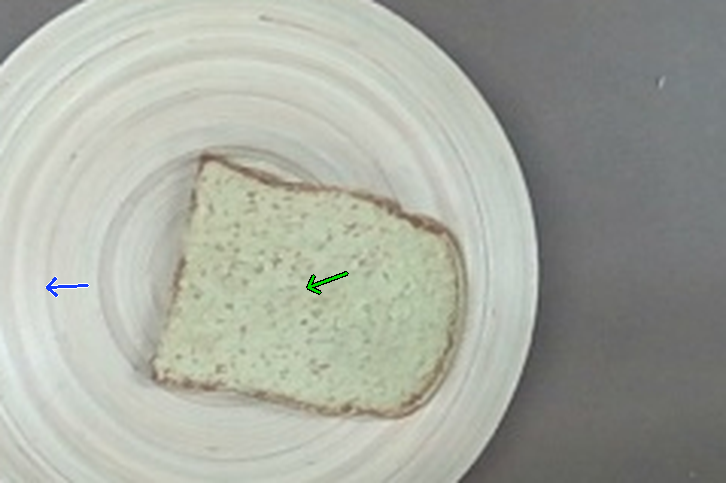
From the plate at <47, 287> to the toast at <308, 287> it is 13.4 cm.
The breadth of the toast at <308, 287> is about 14.3 cm.
